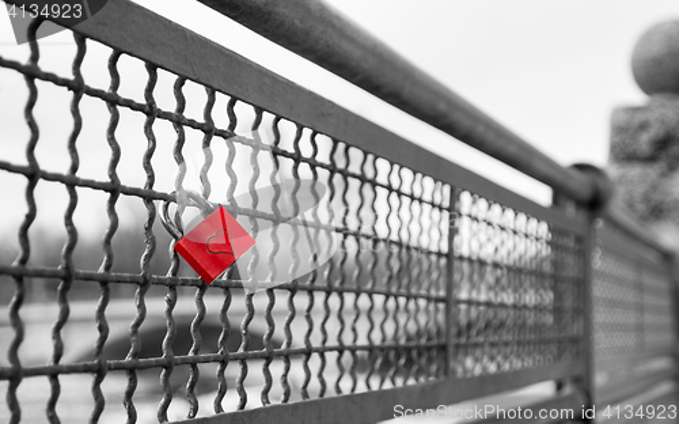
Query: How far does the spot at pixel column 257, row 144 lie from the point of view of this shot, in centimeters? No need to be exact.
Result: 94 centimeters, roughly.
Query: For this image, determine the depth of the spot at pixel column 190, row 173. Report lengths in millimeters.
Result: Depth: 894 millimeters.
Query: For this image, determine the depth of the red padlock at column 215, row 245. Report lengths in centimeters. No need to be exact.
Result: Maybe 91 centimeters.
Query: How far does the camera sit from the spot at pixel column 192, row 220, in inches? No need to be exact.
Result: Looks like 35 inches.
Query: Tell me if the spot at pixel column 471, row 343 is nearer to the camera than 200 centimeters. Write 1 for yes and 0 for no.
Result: 1
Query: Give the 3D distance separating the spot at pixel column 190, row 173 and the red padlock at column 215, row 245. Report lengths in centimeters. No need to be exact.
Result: I get 6 centimeters.
